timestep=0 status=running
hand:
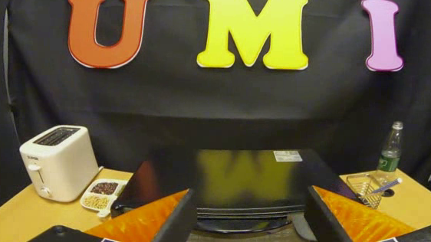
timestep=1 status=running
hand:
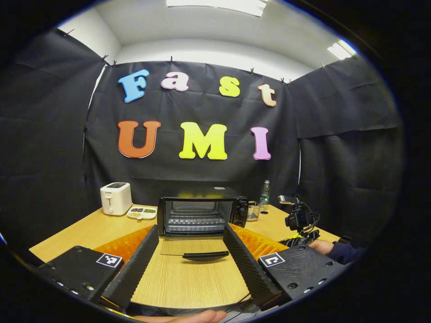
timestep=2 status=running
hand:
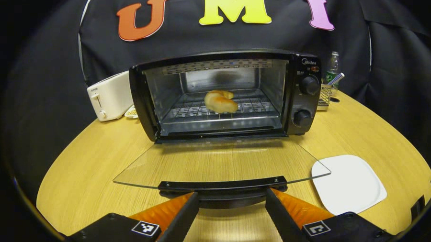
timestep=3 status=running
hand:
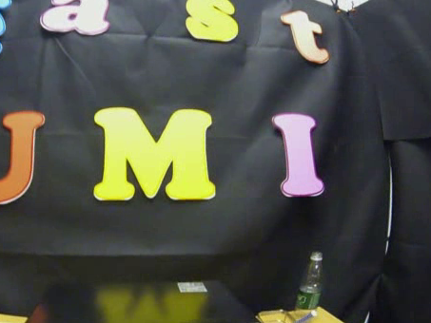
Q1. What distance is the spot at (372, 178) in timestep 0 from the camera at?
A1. Somewhere near 53.9 centimetres.

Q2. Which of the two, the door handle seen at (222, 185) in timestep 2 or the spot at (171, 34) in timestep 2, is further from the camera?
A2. The spot at (171, 34) in timestep 2 sits farther back.

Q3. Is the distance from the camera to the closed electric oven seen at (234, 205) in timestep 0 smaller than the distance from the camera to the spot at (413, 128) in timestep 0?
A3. Yes.

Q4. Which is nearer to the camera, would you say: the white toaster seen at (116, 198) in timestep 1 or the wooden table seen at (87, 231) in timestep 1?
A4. the wooden table

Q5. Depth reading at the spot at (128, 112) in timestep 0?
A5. It's roughly 70.0 centimetres from the lens.

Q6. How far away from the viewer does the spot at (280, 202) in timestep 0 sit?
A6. Roughly 26.9 centimetres.

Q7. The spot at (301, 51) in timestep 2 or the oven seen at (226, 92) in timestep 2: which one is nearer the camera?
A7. Pretty sure it's the oven seen at (226, 92) in timestep 2.

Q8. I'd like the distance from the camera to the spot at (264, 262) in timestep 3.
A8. About 80.8 centimetres.

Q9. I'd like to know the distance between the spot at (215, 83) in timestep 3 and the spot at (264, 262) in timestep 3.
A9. The distance is about 59.0 centimetres.

